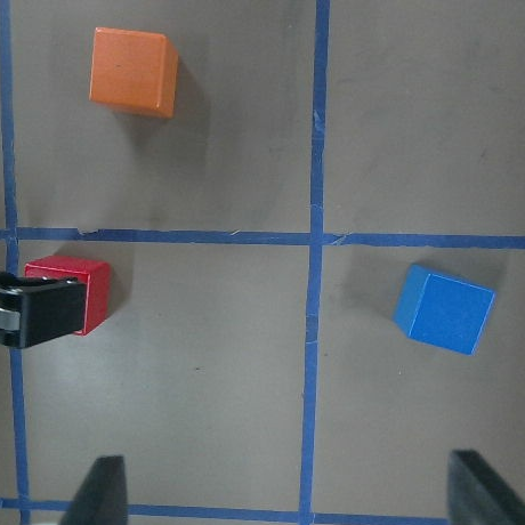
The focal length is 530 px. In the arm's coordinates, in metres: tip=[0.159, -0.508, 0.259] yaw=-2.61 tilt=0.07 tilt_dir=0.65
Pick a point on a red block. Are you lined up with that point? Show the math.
Red block: pixel (94, 273)
Going straight down, the gripper lands at: (283, 311)
Offset right in the picture ≈ -0.142 m
Offset up in the picture ≈ 0.037 m
Picture right, in the arm's axes = (cos(yaw), sin(yaw)) = (cos(-2.61), sin(-2.61)) = (-0.862, -0.507)
Picture up, in the arm's axes = (-sin(yaw), cos(yaw)) = (0.507, -0.862)
Move = offset right * picture right + offset up * picture up = -0.142 * (-0.862, -0.507) + 0.037 * (0.507, -0.862) = (0.141, 0.040) m
Goal = tip + move = (0.159, -0.508) + (0.141, 0.040) = (0.300, -0.468) m
Distance to move = sqrt(0.141^2 + 0.040^2) = 0.147 m
Lined up (within 0.02 m)? 0.147 >= 0.02, so no
